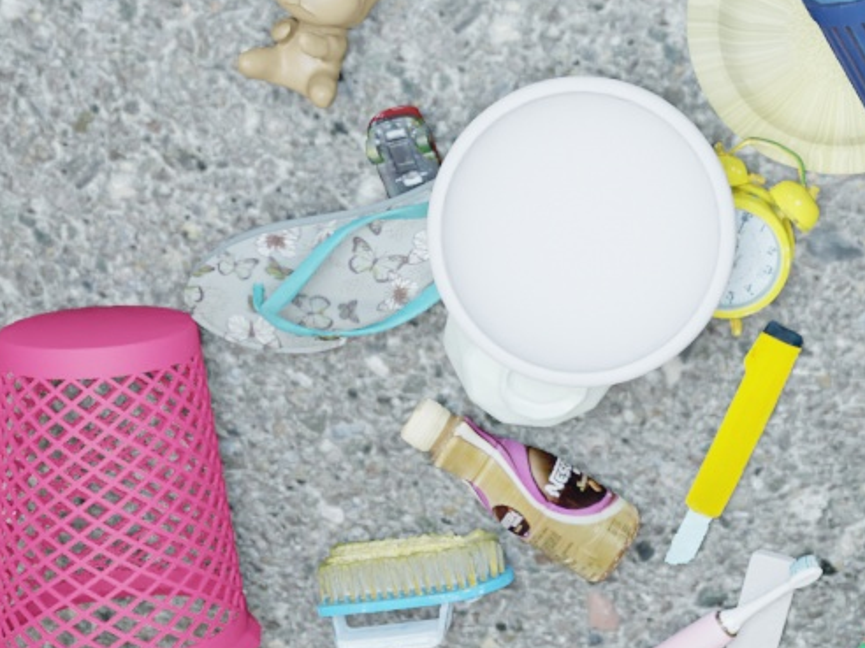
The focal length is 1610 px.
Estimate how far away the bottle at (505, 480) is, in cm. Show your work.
Edges: (412, 411), (624, 555)
Real span parallel to the image plane ≈ 17.0 cm
Apparent span = √((624 - 412)² + (555 - 411)²) = 256 px
Distance = focal length · real span / apparent span = 1610 · 17.0 / 256 = 106.9 cm
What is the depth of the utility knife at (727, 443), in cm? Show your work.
Edges: (786, 326), (673, 564)
Real span parallel to the image plane ≈ 17.3 cm
Apparent span = √((786 - 673)² + (564 - 326)²) = 263 px
Distance = focal length · real span / apparent span = 1610 · 17.3 / 263 = 105.9 cm
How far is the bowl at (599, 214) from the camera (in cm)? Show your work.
Edges: (585, 77), (585, 387)
Real span parallel to the image plane ≈ 18.1 cm
Apparent span = 387 - 77 = 310 px
Distance = focal length · real span / apparent span = 1610 · 18.1 / 310 = 94.0 cm
